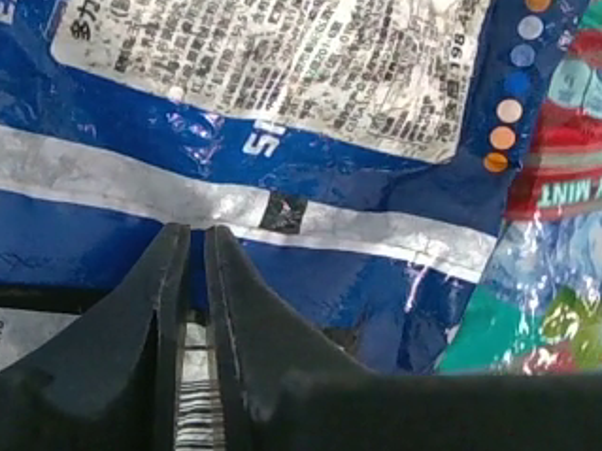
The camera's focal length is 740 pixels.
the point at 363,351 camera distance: 17 cm.
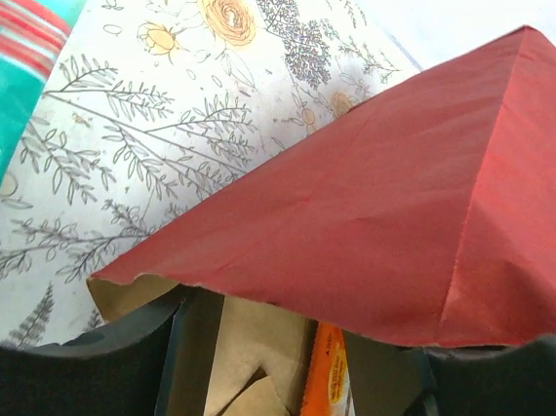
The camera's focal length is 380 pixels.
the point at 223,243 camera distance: 12 cm.
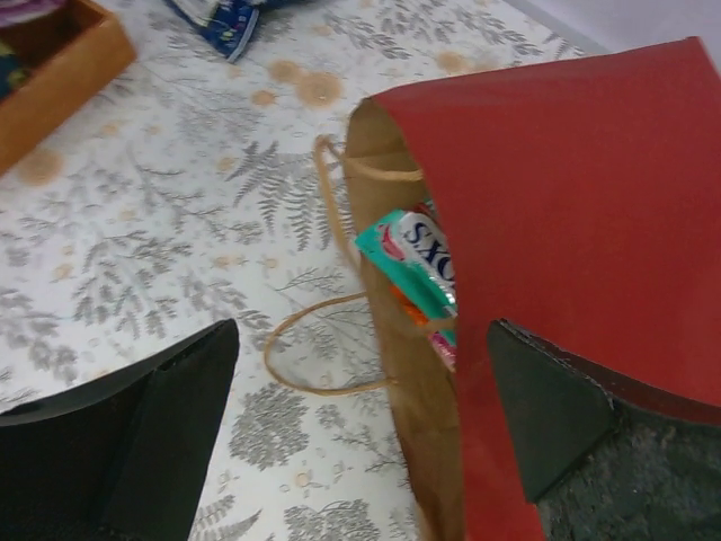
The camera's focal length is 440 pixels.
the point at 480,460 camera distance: 19 cm.
